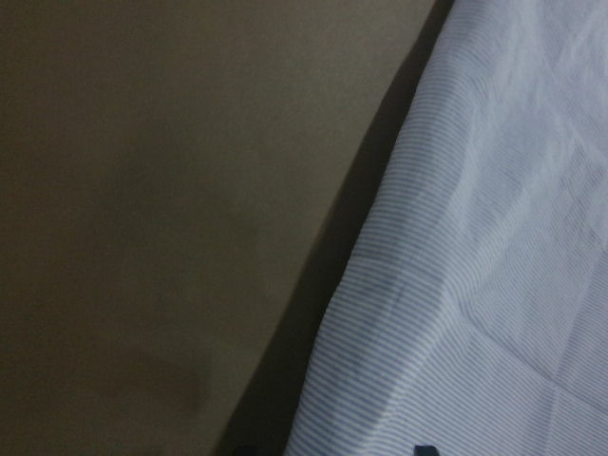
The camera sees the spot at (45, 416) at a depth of 140mm.
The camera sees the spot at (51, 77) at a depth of 133mm.
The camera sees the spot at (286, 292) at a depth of 186mm.
